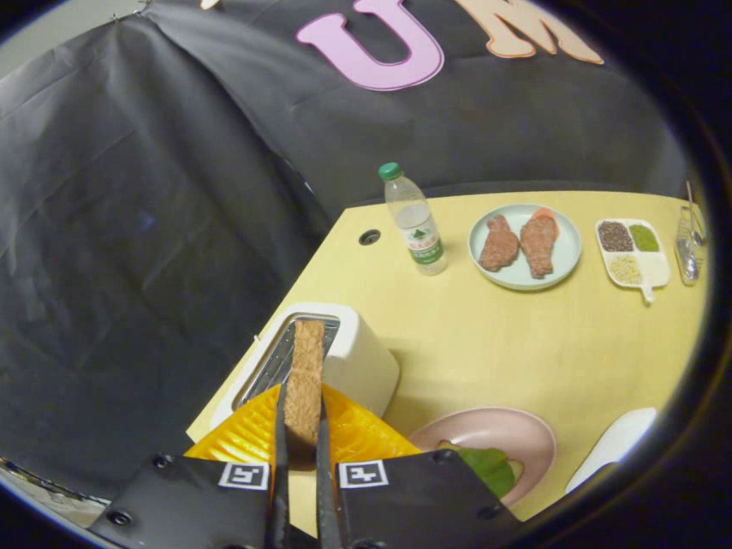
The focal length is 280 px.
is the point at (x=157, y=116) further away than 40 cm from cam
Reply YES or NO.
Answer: YES.
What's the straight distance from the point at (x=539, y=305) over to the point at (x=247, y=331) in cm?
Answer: 74.0
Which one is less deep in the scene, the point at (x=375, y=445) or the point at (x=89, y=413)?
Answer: point at (x=375, y=445)
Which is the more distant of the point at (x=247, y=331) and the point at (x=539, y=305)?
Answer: point at (x=247, y=331)
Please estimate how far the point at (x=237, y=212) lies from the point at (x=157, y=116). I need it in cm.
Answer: 43.1
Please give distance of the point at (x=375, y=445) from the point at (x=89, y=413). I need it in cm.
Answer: 85.6
